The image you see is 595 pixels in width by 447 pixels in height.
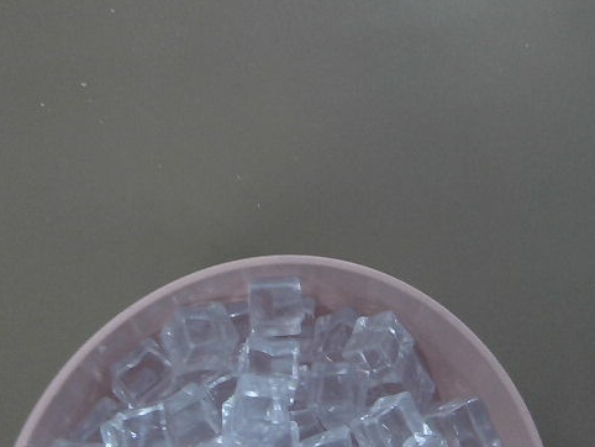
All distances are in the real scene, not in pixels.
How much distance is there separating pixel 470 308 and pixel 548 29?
0.628 feet

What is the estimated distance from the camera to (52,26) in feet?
1.073

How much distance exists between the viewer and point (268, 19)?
1.133 feet

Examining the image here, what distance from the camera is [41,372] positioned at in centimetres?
29.0

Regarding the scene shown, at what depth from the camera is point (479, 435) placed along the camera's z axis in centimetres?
23.6

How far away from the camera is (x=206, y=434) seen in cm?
23.3

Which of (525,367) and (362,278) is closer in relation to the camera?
(362,278)

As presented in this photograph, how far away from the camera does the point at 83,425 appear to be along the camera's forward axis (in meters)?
0.227

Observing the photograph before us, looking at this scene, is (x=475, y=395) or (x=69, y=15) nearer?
(x=475, y=395)

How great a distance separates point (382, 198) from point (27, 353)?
20.5cm

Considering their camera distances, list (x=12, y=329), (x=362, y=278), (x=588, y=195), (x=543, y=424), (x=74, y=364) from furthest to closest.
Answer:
(x=588, y=195) > (x=543, y=424) > (x=12, y=329) > (x=362, y=278) > (x=74, y=364)

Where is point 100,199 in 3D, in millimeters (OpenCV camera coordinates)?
(-106, -13, 311)

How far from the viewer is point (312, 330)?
254 mm

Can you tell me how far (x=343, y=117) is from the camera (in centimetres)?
33.8

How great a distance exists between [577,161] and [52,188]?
1.010 feet

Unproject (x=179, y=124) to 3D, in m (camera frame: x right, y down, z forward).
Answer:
(-0.067, -0.056, 0.325)

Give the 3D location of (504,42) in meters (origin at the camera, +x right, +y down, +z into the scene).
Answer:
(0.132, -0.115, 0.364)

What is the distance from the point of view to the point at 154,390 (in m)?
0.237

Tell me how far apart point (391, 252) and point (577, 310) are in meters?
0.114

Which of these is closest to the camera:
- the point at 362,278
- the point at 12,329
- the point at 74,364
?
the point at 74,364

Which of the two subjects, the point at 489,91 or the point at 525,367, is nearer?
the point at 525,367

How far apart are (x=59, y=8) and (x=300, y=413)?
26.1 centimetres

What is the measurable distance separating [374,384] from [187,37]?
22.2cm
